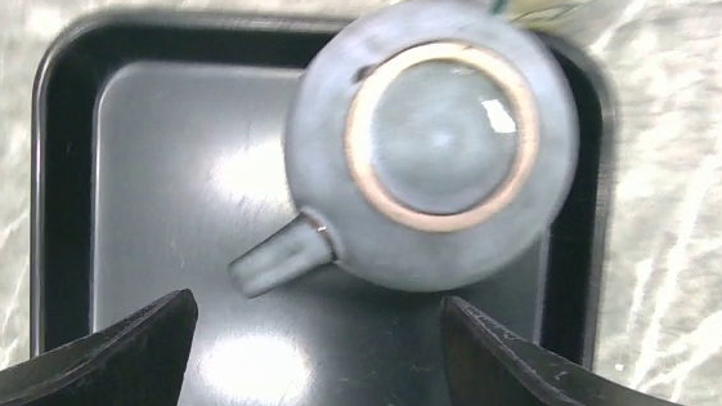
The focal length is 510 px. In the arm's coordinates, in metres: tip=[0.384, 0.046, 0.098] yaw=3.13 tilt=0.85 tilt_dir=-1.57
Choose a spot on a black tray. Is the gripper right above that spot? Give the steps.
Black tray: pixel (161, 105)
Going straight down, the gripper lands at: (326, 280)
Error right in the image: about -0.076 m
Error up in the image: about 0.078 m
Image right, in the arm's axes = (cos(yaw), sin(yaw)) = (cos(3.13), sin(3.13)) = (-1.000, 0.012)
Image up, in the arm's axes = (-sin(yaw), cos(yaw)) = (-0.012, -1.000)
Move = error right * image right + error up * image up = -0.076 * (-1.000, 0.012) + 0.078 * (-0.012, -1.000) = (0.075, -0.079) m
New position = tip + move = (0.384, 0.046) + (0.075, -0.079) = (0.459, -0.033) m
Length of the move = sqrt(0.075^2 + (-0.079)^2) = 0.109 m
Lined up (within 0.02 m)? 0.109 >= 0.02, so no
